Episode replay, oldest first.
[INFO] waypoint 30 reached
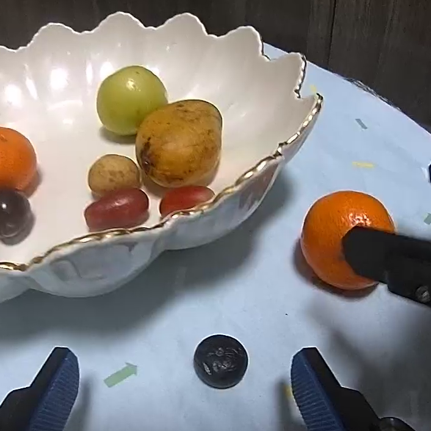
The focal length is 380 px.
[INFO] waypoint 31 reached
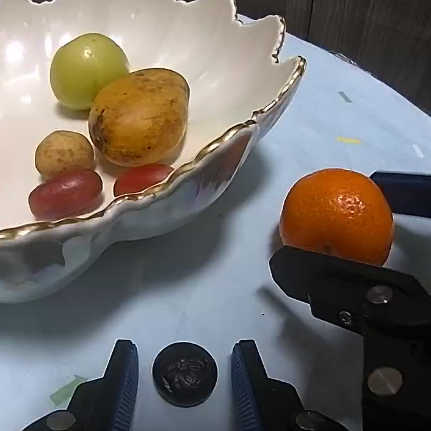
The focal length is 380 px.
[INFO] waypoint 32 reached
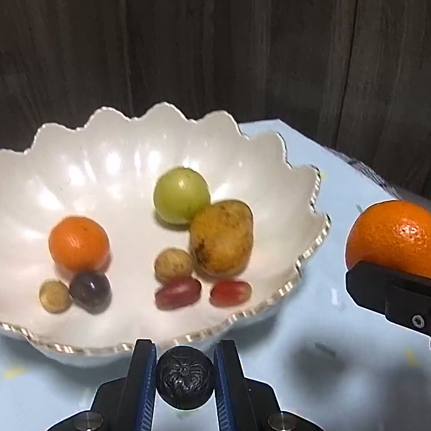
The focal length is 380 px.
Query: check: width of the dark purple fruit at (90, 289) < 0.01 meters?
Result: no
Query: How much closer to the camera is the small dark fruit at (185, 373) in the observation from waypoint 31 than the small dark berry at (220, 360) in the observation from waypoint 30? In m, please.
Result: 0.023 meters
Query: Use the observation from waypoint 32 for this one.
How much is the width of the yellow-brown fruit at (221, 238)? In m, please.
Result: 0.045 meters
